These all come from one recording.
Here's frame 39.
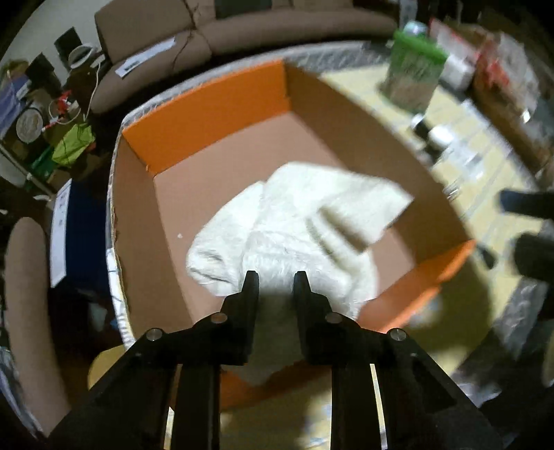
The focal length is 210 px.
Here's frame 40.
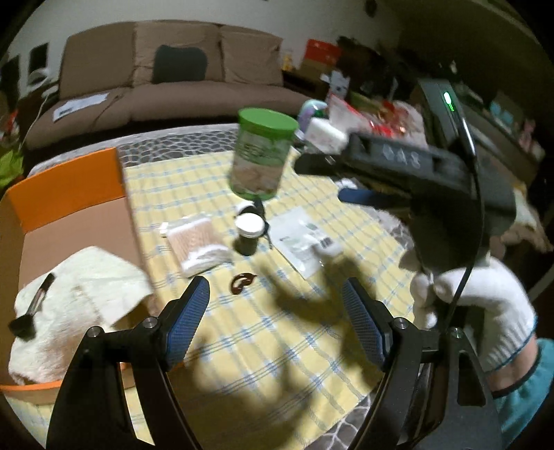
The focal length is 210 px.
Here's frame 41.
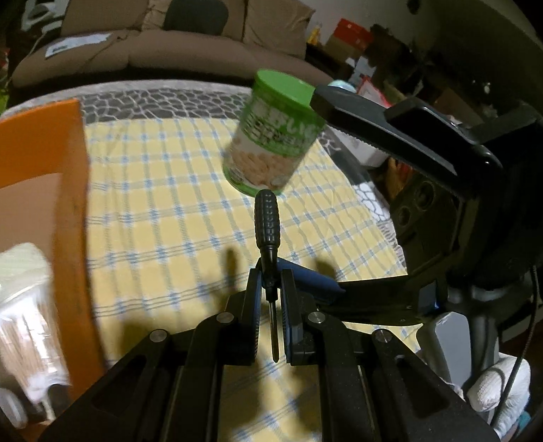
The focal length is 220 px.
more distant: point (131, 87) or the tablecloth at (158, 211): Point (131, 87)
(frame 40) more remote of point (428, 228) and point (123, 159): Point (123, 159)
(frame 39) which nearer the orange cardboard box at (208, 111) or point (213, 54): The orange cardboard box at (208, 111)
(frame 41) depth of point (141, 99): 12 inches
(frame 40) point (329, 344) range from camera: 9 inches
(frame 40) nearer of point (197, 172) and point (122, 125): Point (197, 172)
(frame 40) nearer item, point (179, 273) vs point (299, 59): Point (179, 273)
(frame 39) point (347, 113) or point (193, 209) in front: Point (347, 113)
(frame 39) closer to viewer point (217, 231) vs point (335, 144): Point (217, 231)
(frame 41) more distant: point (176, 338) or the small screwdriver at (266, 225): The small screwdriver at (266, 225)
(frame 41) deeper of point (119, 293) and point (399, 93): Point (399, 93)
